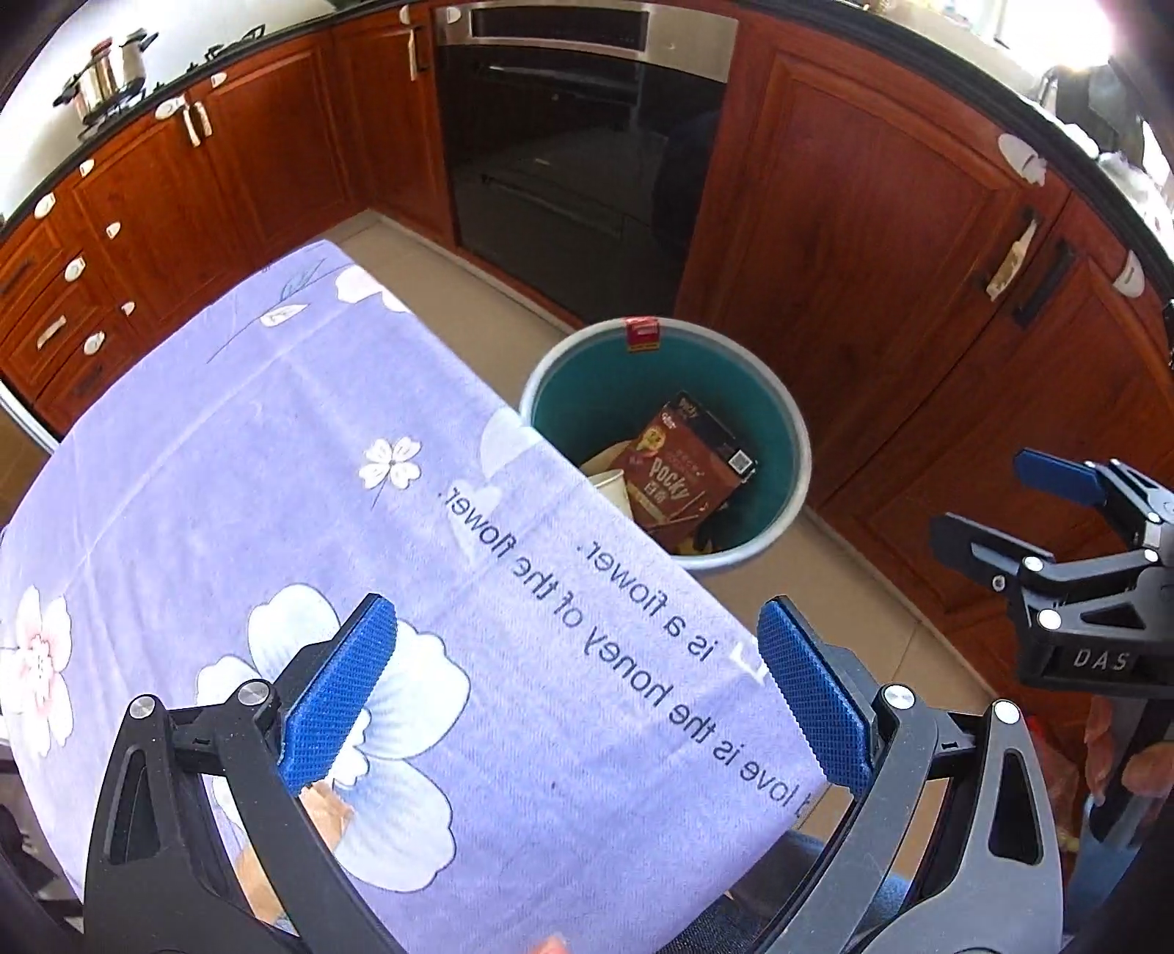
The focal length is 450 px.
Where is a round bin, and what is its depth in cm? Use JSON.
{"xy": [797, 470], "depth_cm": 32.6}
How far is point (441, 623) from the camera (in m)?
0.207
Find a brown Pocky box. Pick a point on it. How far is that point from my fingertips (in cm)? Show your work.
Where the fingertips would meet: at (573, 594), depth ≈ 13.1 cm
Brown Pocky box: at (679, 470), depth ≈ 41.5 cm
Forward = object depth - fingertip depth = 41.5 - 13.1 = 28.4 cm
Right of the fingertips ≈ 9.9 cm
Down from the fingertips ≈ -4.1 cm
Straight-line distance = sqrt(forward^2 + right^2 + down^2) = sqrt(28.4^2 + 9.9^2 + (-4.1)^2) = 30.4 cm
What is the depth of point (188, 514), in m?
0.223
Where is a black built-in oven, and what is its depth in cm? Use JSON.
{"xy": [580, 147], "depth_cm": 54.2}
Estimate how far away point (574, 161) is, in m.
0.570
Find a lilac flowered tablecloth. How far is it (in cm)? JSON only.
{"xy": [294, 478], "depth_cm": 24.1}
